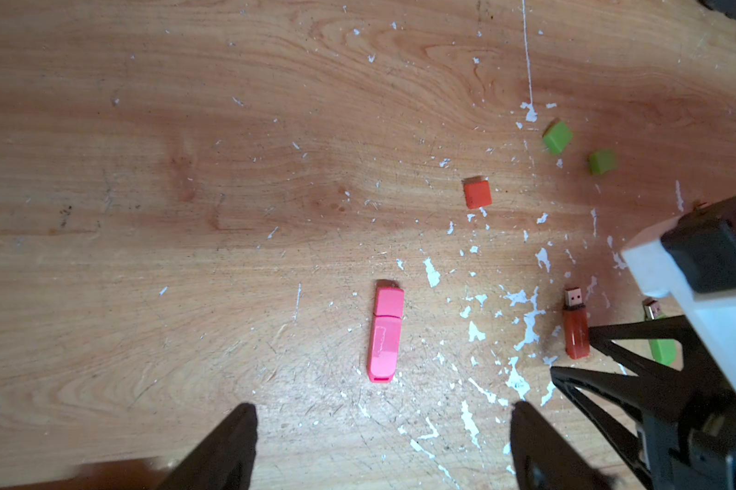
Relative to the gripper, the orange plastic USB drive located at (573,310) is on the right.
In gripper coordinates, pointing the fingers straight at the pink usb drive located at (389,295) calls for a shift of 0.2 inches right and 1.3 inches down.
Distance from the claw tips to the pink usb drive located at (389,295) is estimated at 4.4 inches.
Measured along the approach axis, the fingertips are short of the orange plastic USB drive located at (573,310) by 5.4 inches.
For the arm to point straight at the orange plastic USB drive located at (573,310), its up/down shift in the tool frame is 2.8 inches down.
